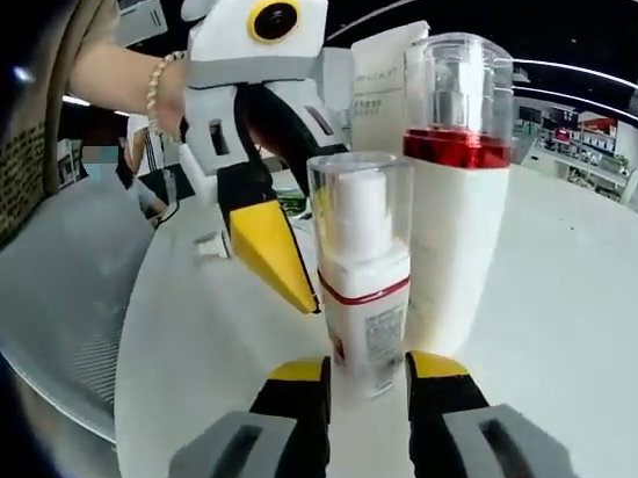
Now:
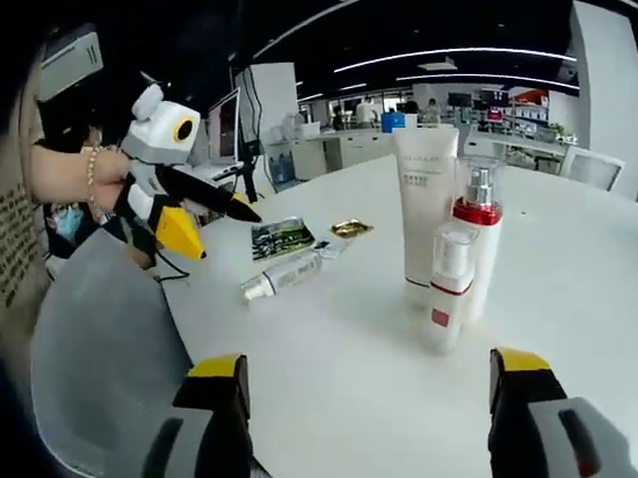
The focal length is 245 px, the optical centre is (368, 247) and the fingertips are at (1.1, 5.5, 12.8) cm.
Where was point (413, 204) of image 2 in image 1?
[362, 145]
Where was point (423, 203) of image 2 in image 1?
[376, 142]
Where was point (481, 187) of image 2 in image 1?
[452, 91]
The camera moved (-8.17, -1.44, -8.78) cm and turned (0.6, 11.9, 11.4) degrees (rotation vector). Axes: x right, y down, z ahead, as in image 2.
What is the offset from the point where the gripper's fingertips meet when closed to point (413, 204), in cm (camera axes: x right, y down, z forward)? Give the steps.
In image 1: (362, 145)
Lens distortion: small
Corrected for the turn = (362, 145) rotated by (-0.6, -11.9, -11.4) degrees = (290, 153)
Parallax in x = 290 - 413 = -123 px
Pixels from centre = 290 - 368 = -78 px
Depth = (focal length · move right - pixels from centre · move ahead) / parallax = (245 · (-8.17) - (-78) · (-8.78)) / (-123) = (-2001.65 - 684.84) / (-123) = -2686.49 / (-123) = 21.8 cm
Right of the camera = (x - centre x) · depth / focal length = (413 - 368) · 21.8 / 245 = 4.0 cm
Down from the camera = (y - centre y) · depth / focal length = (204 - 247) · 21.8 / 245 = -3.8 cm
From the fingertips = (right, down, depth) - fingertips = (4.0, -3.8, 21.8) - (1.1, 5.5, 12.8) = (2.9, -9.3, 9.0) cm
Between the fingers? no
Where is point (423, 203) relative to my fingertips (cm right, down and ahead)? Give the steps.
In image 1: (376, 142)
Lens distortion: small
Corrected for the turn = (376, 142) rotated by (-0.6, -11.9, -11.4) degrees = (304, 148)
Parallax in x = 304 - 423 = -119 px
Pixels from centre = 304 - 368 = -64 px
Depth = (focal length · move right - pixels from centre · move ahead) / parallax = (245 · (-8.17) - (-64) · (-8.78)) / (-119) = (-2001.65 - 561.92) / (-119) = -2563.57 / (-119) = 21.5 cm
Right of the camera ≈ 5.0 cm
Down from the camera ≈ -4.0 cm
From the fingertips = (right, down, depth) - fingertips = (5.0, -4.0, 21.5) - (1.1, 5.5, 12.8) = (3.9, -9.5, 8.7) cm
Between the fingers? no
